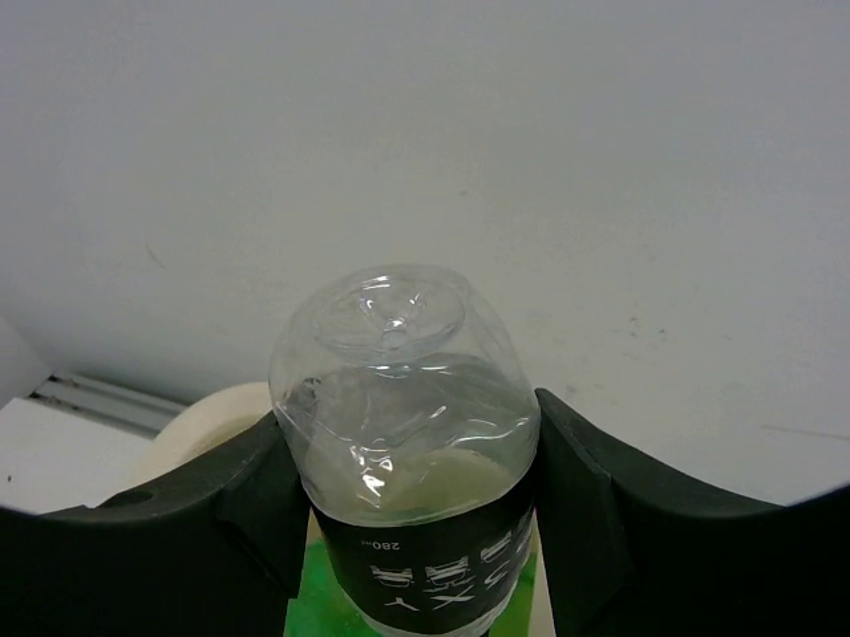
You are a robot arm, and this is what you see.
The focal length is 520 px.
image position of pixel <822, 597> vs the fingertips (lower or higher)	lower
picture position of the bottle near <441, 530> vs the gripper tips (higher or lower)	lower
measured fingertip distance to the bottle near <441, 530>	50 millimeters
